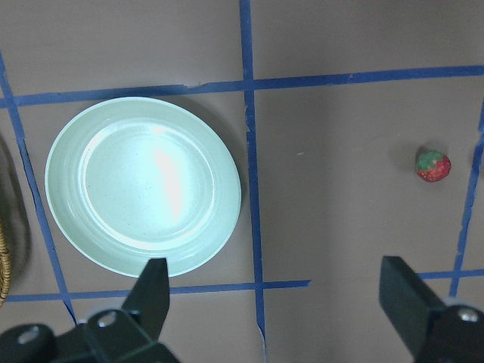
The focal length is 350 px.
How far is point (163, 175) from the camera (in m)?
0.37
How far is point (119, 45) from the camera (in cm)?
33.1
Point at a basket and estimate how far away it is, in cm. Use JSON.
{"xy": [5, 268], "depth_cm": 37.2}
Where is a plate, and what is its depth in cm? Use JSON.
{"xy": [144, 183], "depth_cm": 37.4}
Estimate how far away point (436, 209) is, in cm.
39.4
